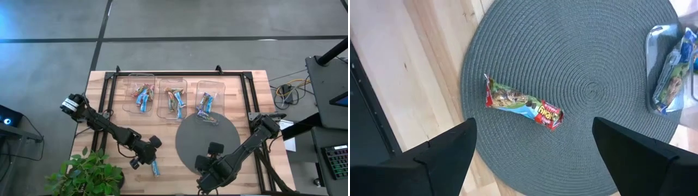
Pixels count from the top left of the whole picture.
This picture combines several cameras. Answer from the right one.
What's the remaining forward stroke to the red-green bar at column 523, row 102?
4.2 inches
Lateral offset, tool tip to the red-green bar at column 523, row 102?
Left 0.4 inches
